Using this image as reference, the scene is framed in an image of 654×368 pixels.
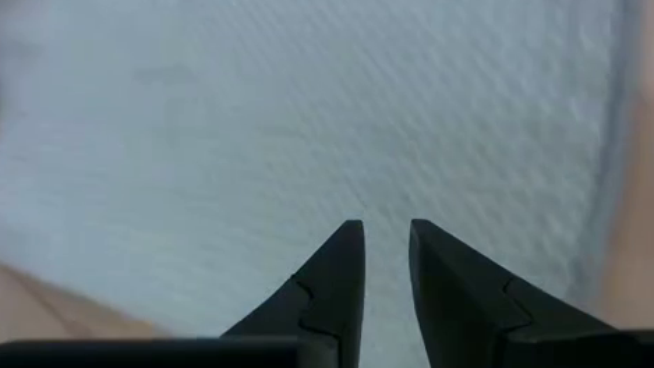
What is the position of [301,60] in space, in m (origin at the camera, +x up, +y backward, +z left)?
(0.048, -0.178, 0.010)

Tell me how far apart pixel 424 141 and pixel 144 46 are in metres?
0.157

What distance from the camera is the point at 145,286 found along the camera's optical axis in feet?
0.745

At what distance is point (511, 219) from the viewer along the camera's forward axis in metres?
0.137

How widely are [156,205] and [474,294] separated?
0.187 m

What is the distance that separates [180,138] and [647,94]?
18.3 centimetres

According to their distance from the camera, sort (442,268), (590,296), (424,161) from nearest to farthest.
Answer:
(442,268) → (590,296) → (424,161)

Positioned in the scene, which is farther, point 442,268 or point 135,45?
point 135,45

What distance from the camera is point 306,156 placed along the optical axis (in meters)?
0.177

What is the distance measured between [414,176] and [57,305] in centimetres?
23.0

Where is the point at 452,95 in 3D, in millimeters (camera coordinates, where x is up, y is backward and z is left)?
(29, -146, -41)

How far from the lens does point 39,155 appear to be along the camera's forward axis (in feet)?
0.927

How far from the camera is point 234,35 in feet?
0.647

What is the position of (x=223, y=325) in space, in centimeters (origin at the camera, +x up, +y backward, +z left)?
(-6.0, -20.0, 4.4)

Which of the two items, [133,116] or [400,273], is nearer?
[400,273]

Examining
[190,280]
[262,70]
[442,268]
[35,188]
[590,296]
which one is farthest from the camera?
[35,188]

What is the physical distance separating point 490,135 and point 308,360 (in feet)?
0.385

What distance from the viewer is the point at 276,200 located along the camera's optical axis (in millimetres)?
184

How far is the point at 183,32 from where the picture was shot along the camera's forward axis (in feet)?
0.705

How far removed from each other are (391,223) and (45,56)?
0.807 ft

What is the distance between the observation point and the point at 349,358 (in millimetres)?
73

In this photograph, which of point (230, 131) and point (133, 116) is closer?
point (230, 131)

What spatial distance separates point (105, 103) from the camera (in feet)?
0.810
